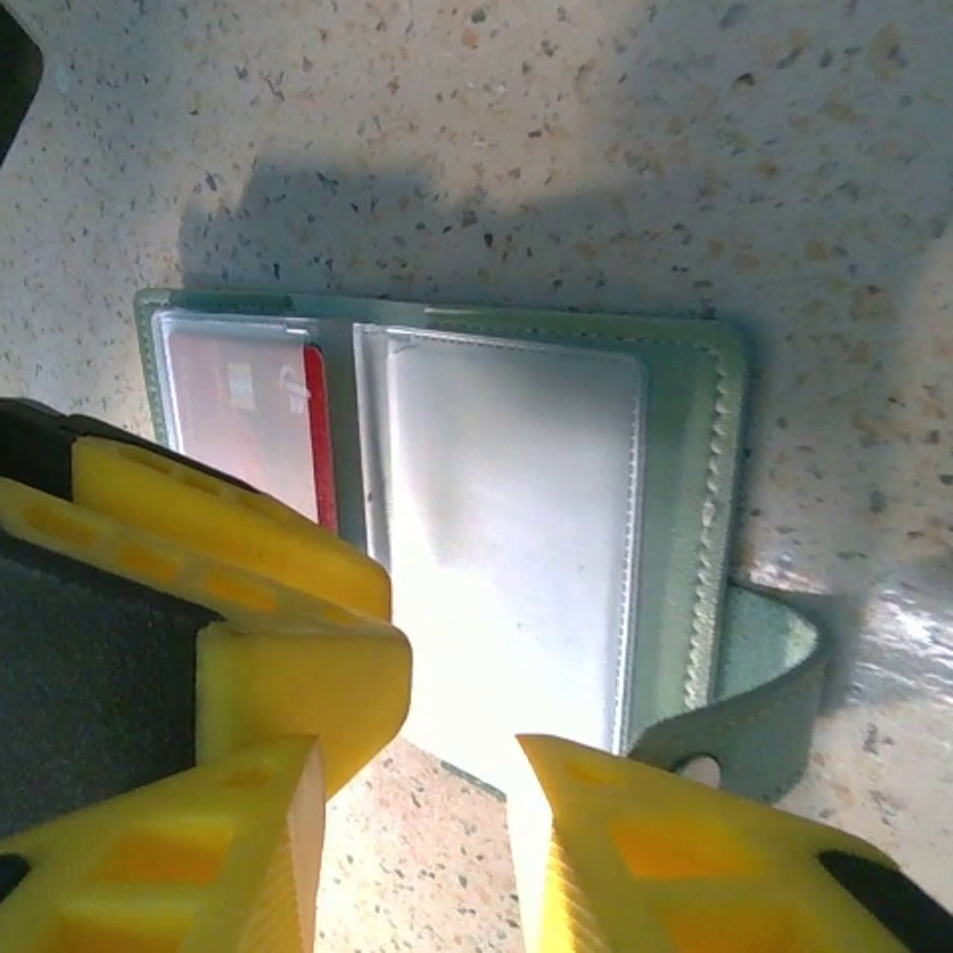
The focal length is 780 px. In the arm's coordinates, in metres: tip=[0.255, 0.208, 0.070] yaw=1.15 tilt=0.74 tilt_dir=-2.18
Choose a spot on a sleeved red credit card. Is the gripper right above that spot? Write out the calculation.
Sleeved red credit card: at (249, 392)
Where the gripper would land: (627, 610)
Offset right in the picture ≈ -0.092 m
Offset up in the picture ≈ 0.027 m
Picture right, in the arm's axes = (cos(yaw), sin(yaw)) = (cos(1.15), sin(1.15)) = (0.408, 0.913)
Picture up, in the arm's axes = (-sin(yaw), cos(yaw)) = (-0.913, 0.408)
Move = offset right × picture right + offset up × picture up = -0.092 × (0.408, 0.913) + 0.027 × (-0.913, 0.408) = (-0.062, -0.073) m
Target = tip + move = (0.255, 0.208) + (-0.062, -0.073) = (0.193, 0.135) m
Distance to move = √((-0.062)² + (-0.073)²) = 0.096 m
Lined up (within 0.02 m)? 0.096 ≥ 0.02, so no
